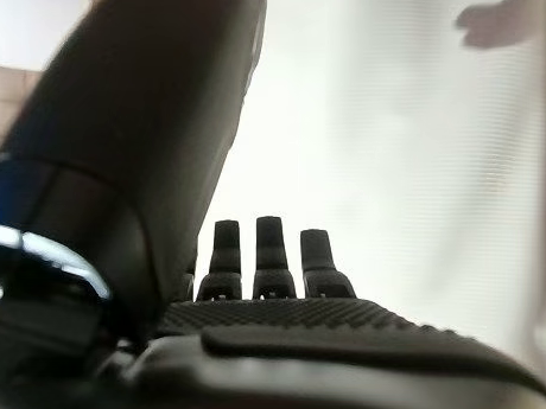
1. Please tell me the depth of pixel column 260, row 190 as seen from the camera. Tell me briefly.
Looks like 354 millimetres.
2. What's the 3D distance pixel column 476, row 34 to pixel column 404, row 147? Tell me briefly.
About 102 millimetres apart.
3. Between pixel column 260, row 190 and pixel column 483, row 109, how far is it? Tell me briefly.
approx 187 millimetres
4. Judge whether pixel column 493, row 172 lies more than 100 millimetres away from the camera.
yes
5. Estimate depth: pixel column 404, row 147. Answer in a sentence.
It's about 298 millimetres away.
6. In this picture, how far from the camera is pixel column 476, row 34? Answer in a sentence.
I'd say 303 millimetres.
7. Quick one: depth of pixel column 514, row 304? Tell me briefly.
Around 293 millimetres.
8. how about pixel column 483, row 109, is it farther than 600 millimetres from the camera
no
